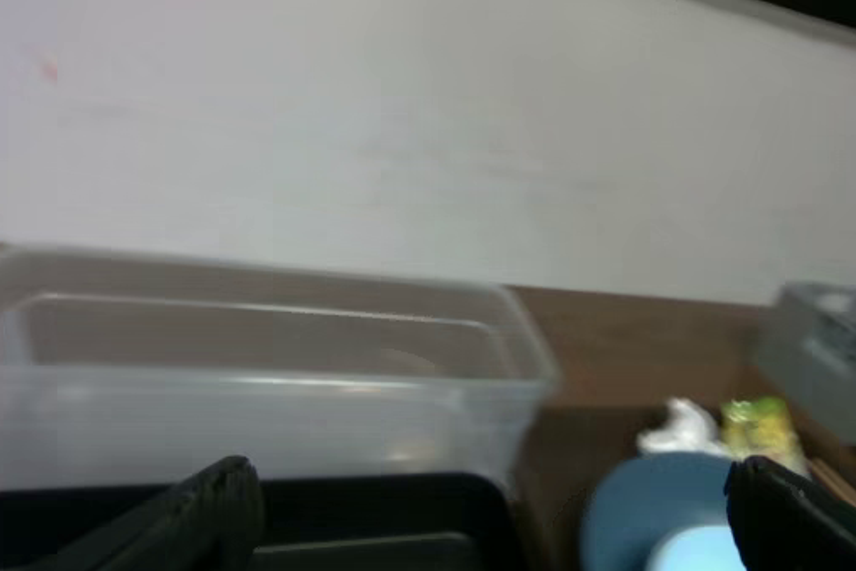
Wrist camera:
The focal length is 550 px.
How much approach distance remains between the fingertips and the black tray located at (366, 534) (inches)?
5.7
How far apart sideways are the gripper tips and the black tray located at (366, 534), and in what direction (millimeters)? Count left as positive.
71
